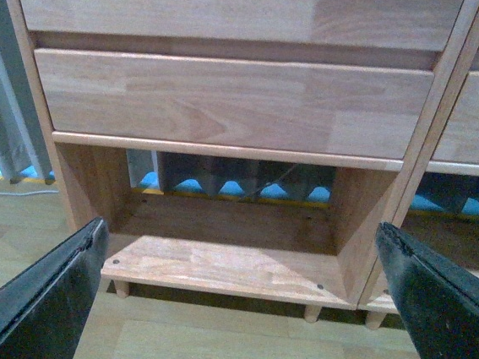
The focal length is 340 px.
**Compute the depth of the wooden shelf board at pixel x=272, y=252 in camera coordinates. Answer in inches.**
About 29.9 in.

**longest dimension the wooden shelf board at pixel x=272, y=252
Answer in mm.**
Probably 520 mm.

